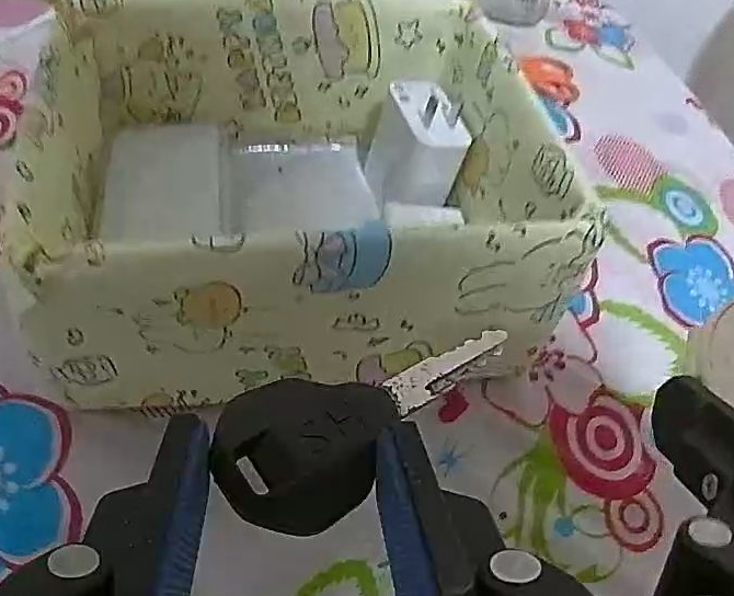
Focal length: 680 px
is the spot at (356, 244) further away than 8 centimetres from cam
[a] Yes
[b] No
Answer: a
Say whether the spot at (344, 283) sits closer to the lens than the spot at (298, 486) does.
[a] Yes
[b] No
Answer: b
So how far away from us is the spot at (376, 543) in this picture?
[a] 24.0 centimetres
[b] 41.4 centimetres
Answer: a
which one is more distant the spot at (640, 471) or the spot at (11, 1)
[a] the spot at (11, 1)
[b] the spot at (640, 471)
Answer: a
How far from the camera would you say the spot at (555, 386) is?
[a] 29.6 centimetres
[b] 19.7 centimetres
Answer: a
